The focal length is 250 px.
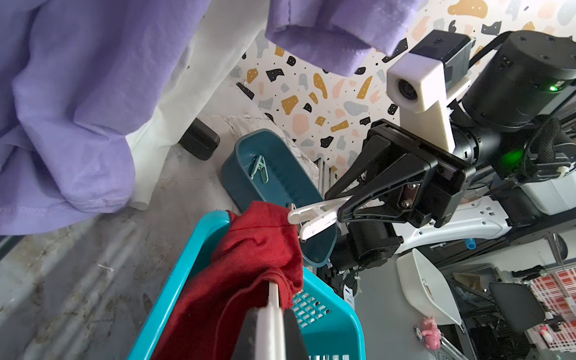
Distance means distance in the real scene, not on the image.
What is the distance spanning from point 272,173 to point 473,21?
0.52 meters

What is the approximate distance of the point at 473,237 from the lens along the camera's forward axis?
45.7cm

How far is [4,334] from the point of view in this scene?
6.90 inches

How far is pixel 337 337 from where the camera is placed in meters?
0.33

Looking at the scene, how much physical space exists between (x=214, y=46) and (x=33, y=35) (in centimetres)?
13.8

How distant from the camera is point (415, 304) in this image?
727 mm

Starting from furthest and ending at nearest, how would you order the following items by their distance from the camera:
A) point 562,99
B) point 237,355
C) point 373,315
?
point 373,315, point 562,99, point 237,355

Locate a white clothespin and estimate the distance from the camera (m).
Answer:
(311, 216), 0.215 m

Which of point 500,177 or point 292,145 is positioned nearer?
point 500,177

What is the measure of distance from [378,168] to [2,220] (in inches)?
12.37

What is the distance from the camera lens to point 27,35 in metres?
0.17

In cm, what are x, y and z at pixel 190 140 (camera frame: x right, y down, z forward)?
(-15.5, -5.8, 38.2)

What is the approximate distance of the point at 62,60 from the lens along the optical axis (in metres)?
0.18

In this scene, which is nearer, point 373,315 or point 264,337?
point 264,337

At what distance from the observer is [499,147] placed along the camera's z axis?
27.9 centimetres

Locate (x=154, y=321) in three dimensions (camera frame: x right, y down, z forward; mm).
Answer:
(-93, 92, 166)

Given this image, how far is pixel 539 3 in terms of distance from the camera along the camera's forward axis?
0.53m

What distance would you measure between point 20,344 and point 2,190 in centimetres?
11.5
